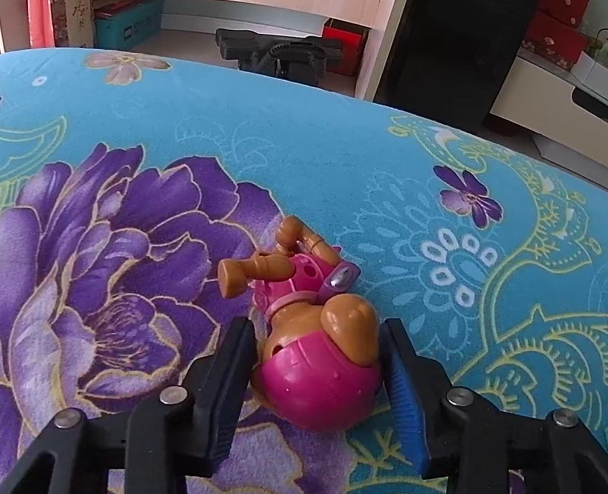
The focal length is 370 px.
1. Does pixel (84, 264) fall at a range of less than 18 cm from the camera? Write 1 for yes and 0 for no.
1
